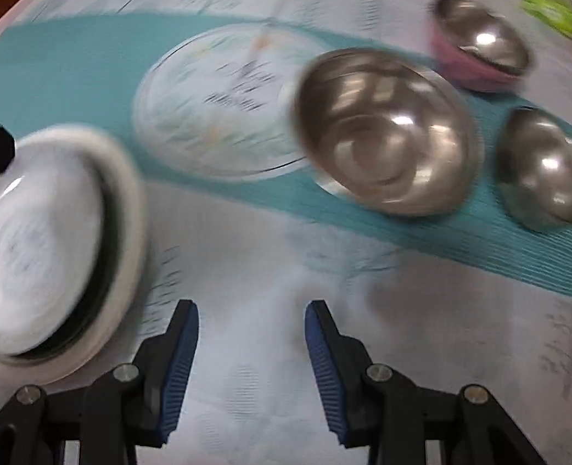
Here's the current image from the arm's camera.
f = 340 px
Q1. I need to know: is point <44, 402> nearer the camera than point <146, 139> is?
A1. yes

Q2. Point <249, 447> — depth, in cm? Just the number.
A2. 18.7

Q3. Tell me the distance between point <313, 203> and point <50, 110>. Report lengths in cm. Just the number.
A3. 29.4

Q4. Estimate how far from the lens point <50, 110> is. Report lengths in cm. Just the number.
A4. 27.8

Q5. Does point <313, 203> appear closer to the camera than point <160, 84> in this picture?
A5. yes

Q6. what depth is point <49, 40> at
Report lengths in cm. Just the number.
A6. 32.7

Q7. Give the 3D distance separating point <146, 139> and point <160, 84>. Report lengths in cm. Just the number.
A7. 6.9

